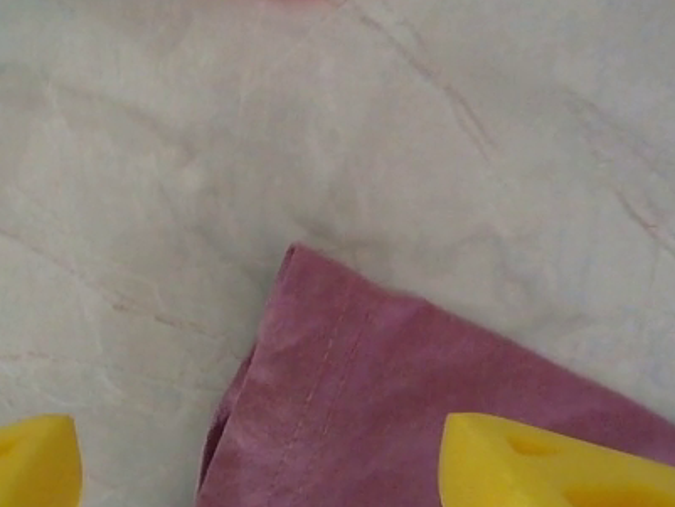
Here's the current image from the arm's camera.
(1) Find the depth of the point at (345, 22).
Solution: 14.3 cm.
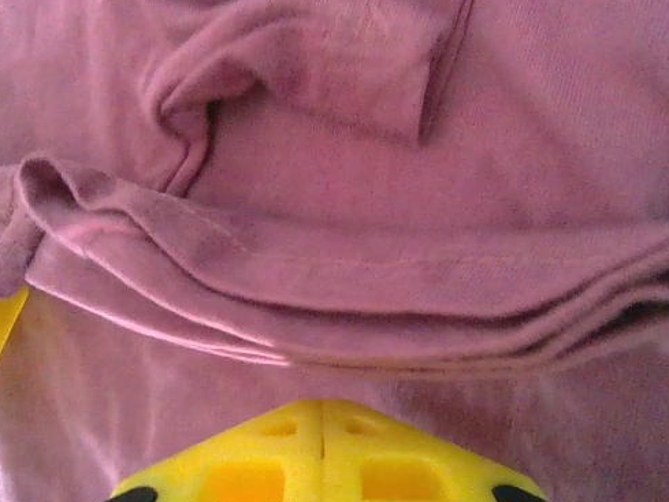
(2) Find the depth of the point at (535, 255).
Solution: 8.8 cm.
